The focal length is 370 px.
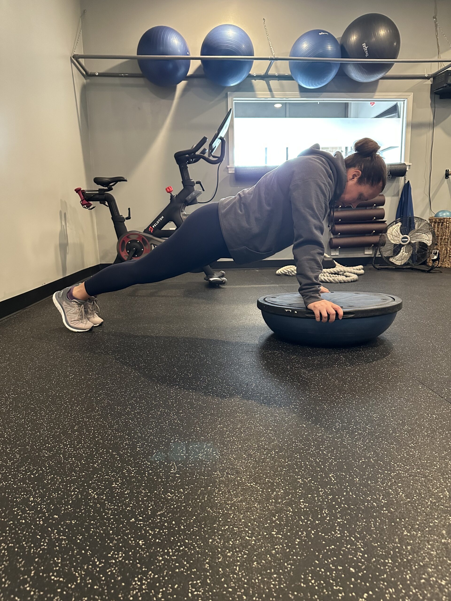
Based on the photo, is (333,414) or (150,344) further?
(150,344)

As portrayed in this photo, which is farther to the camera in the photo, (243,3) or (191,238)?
(243,3)

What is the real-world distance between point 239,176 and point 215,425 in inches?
146

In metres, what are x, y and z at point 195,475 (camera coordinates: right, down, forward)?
(-0.07, 0.38, 0.80)

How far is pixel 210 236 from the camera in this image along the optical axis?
5.04 feet

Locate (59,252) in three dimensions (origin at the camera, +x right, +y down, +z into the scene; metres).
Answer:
(-1.40, -0.41, 3.11)

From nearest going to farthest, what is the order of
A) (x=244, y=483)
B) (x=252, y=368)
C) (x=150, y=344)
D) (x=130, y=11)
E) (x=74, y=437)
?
(x=244, y=483)
(x=74, y=437)
(x=252, y=368)
(x=150, y=344)
(x=130, y=11)

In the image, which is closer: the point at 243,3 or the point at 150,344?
the point at 150,344

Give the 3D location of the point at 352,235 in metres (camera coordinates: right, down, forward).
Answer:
(1.48, -0.76, 4.30)

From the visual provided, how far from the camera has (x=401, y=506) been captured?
2.29ft

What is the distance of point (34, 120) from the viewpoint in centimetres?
269

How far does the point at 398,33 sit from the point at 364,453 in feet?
14.0

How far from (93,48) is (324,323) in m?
4.19

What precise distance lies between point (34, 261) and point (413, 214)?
4058 mm

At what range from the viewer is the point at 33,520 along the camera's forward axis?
2.26ft

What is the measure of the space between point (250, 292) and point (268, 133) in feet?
11.3

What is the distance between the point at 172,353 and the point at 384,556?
3.75 feet

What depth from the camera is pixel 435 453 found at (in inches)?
33.5

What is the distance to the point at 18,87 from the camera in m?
2.46

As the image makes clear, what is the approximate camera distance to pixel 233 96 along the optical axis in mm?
4133

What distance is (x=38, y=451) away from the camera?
2.99ft

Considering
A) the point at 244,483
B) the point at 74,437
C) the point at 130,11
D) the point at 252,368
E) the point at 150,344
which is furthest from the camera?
the point at 130,11

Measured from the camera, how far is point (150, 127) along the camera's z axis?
4.12 metres
